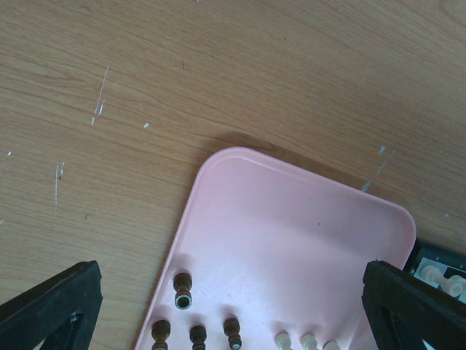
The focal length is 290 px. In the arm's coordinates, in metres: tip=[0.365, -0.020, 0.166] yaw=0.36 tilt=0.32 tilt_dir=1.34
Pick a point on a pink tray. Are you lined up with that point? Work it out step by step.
Pink tray: pixel (275, 242)
Going straight down, the gripper lands at: (200, 189)
Gap right in the picture: about 0.068 m
Gap up in the picture: about -0.053 m
Picture right, in the arm's axes = (cos(yaw), sin(yaw)) = (cos(0.36), sin(0.36)) = (0.936, 0.352)
Picture up, in the arm's axes = (-sin(yaw), cos(yaw)) = (-0.352, 0.936)
Move = gap right * picture right + gap up * picture up = 0.068 * (0.936, 0.352) + (-0.053) * (-0.352, 0.936) = (0.082, -0.026) m
Target = tip + move = (0.365, -0.020) + (0.082, -0.026) = (0.447, -0.046) m
Length of the move = sqrt(0.082^2 + (-0.026)^2) = 0.086 m
Lined up (within 0.02 m)? 0.086 >= 0.02, so no
